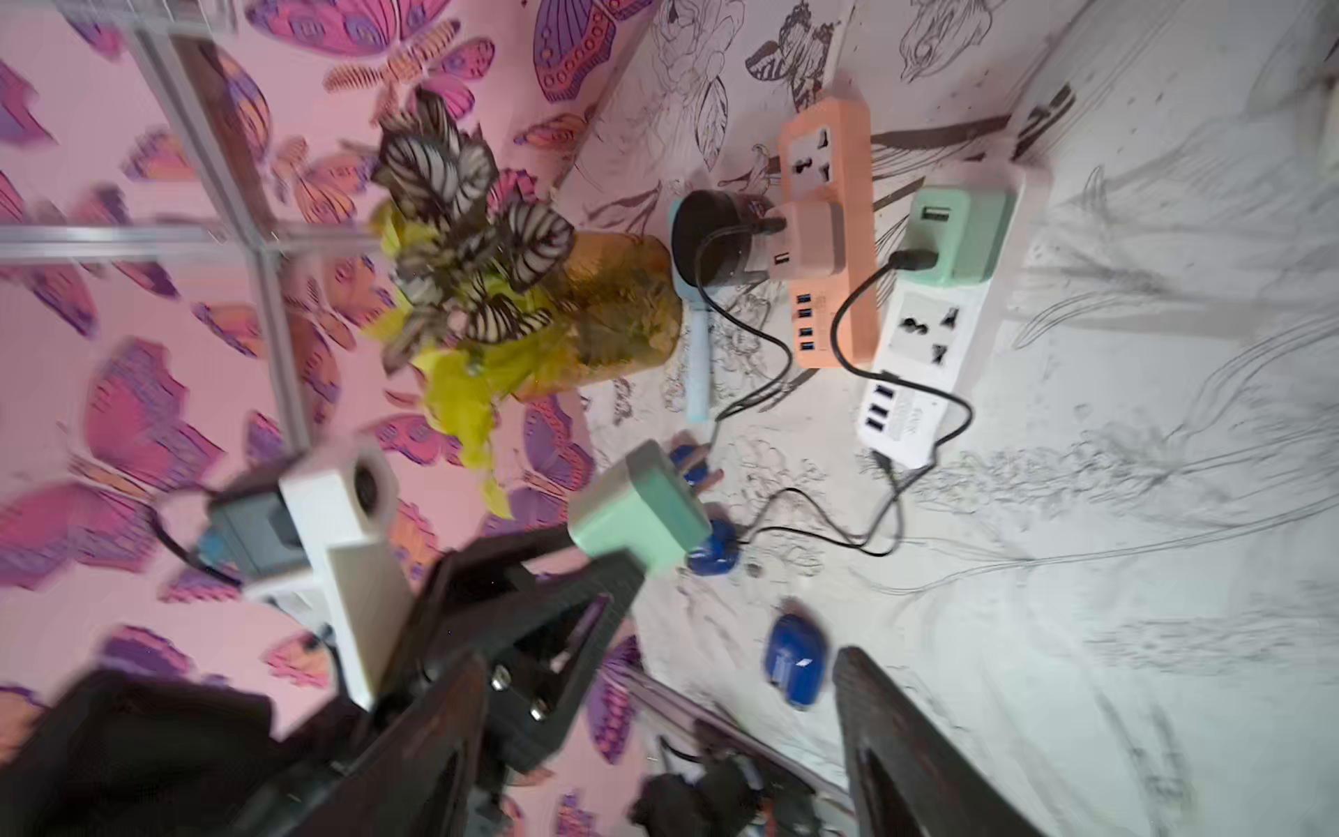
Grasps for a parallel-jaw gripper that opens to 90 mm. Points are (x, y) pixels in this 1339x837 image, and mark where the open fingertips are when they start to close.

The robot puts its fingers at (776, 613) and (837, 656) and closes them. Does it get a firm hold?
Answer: Yes

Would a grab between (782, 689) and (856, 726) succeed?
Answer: No

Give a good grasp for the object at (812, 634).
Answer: [[801, 608], [824, 709]]

